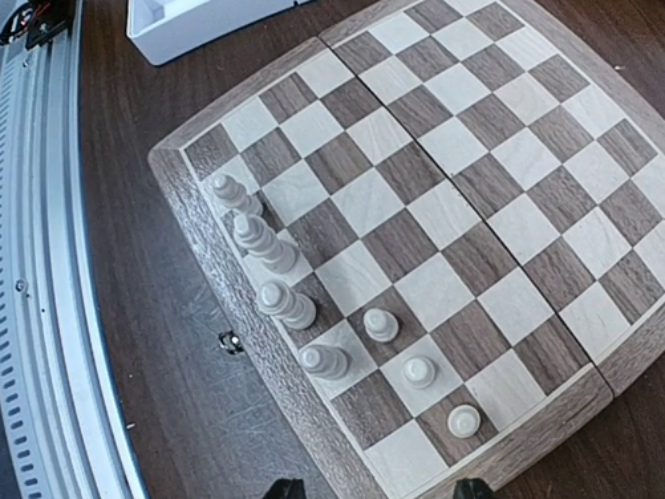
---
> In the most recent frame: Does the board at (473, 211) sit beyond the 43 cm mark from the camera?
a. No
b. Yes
a.
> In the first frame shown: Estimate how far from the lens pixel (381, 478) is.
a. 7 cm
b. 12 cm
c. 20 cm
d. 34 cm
c.
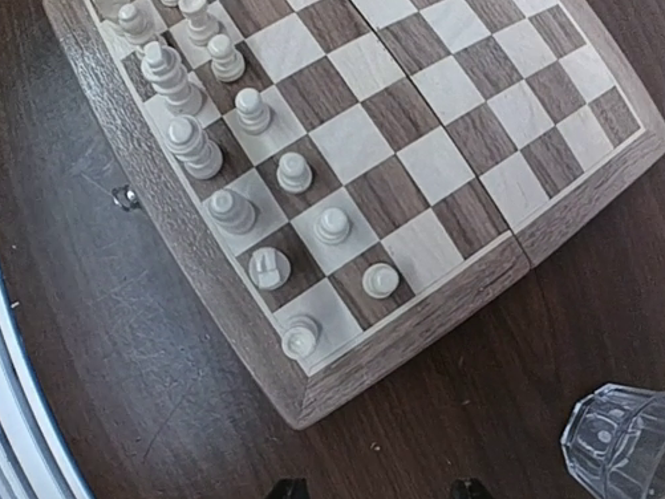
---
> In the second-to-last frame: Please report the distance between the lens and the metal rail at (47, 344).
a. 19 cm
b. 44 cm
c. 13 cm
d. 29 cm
d.
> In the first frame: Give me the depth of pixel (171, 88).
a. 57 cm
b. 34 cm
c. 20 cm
b.
